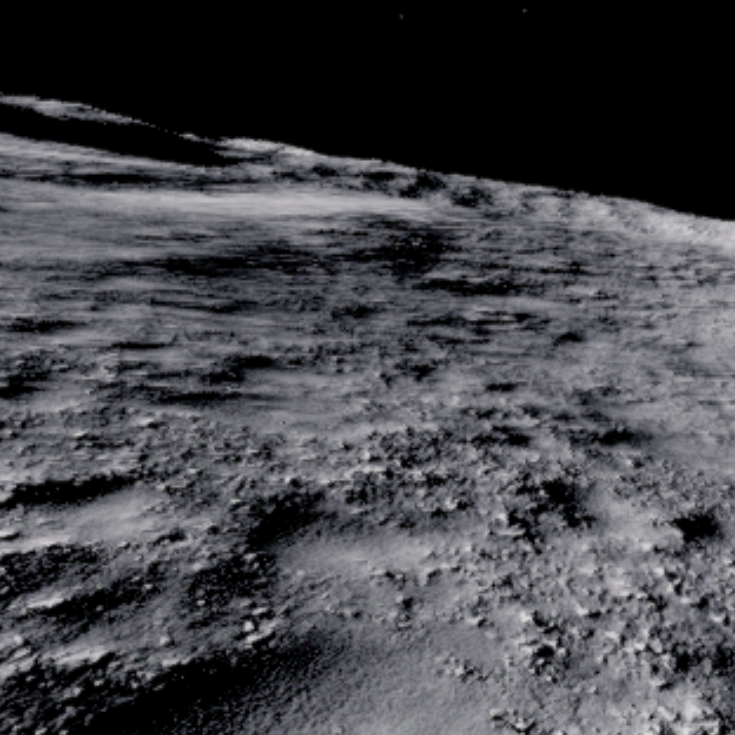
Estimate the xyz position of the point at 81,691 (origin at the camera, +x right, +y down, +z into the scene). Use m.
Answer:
(-0.92, 1.06, 2.85)

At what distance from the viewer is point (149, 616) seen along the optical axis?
3354 mm

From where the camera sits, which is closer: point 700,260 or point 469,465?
point 469,465

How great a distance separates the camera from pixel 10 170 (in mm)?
36307

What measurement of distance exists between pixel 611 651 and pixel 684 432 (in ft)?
18.4

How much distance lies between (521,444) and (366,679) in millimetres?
4111

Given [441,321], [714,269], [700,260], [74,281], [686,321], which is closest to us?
[74,281]

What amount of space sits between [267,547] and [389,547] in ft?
2.20

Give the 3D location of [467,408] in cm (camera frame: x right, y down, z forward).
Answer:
(111, 42, 802)

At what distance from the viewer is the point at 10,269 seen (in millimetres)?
11826

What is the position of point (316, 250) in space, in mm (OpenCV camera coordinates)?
(-1180, -3069, 19729)

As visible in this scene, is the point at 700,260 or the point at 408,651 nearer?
the point at 408,651

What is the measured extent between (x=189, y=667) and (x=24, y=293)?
8.47 meters

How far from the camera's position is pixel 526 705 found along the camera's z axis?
3.05 metres

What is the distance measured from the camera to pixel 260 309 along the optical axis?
40.5 ft

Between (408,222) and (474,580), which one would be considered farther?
(408,222)

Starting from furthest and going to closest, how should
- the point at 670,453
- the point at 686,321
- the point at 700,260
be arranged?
the point at 700,260
the point at 686,321
the point at 670,453

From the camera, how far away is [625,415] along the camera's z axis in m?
8.85

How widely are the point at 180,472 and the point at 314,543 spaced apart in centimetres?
117

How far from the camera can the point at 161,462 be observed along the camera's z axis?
512 cm

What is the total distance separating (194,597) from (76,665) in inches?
24.8

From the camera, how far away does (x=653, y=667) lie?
340 cm

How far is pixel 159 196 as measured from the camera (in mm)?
31432
